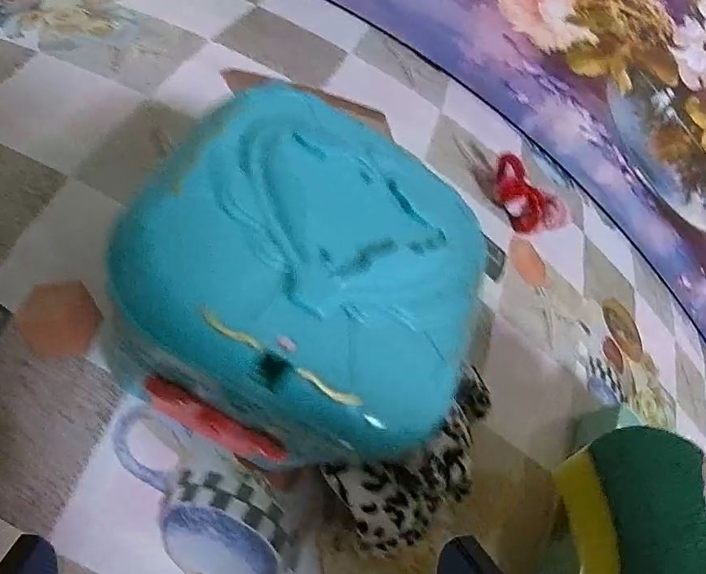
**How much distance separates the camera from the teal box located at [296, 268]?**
about 98 millimeters

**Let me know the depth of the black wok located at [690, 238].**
This image doesn't seem to have a black wok in it.

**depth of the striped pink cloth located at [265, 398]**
I'd need a view that shows the striped pink cloth, and this one doesn't.

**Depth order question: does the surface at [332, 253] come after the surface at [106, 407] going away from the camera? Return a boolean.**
false

